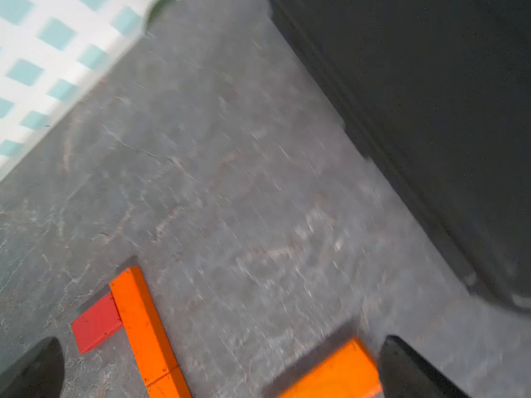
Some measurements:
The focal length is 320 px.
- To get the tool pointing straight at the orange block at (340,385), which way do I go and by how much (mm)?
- right 76mm, down 119mm
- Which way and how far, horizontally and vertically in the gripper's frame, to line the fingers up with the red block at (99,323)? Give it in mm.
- left 118mm, down 163mm
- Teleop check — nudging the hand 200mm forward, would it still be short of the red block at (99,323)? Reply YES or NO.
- NO
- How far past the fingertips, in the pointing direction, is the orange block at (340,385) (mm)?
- 71mm
